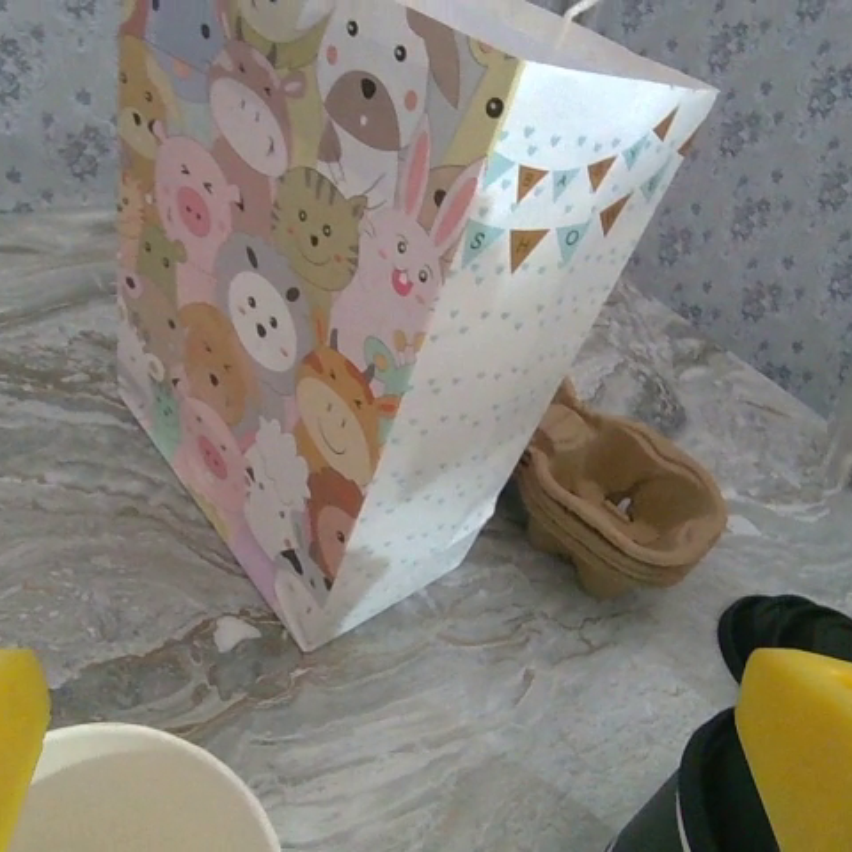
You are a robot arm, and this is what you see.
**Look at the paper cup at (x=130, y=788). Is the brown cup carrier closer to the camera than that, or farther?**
Farther

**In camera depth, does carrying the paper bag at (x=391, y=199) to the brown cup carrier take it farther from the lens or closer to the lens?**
Farther

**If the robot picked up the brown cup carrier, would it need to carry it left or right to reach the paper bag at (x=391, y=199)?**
Left

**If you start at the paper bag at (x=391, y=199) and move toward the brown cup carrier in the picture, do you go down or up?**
Down

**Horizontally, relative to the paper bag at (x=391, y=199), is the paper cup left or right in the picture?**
Left

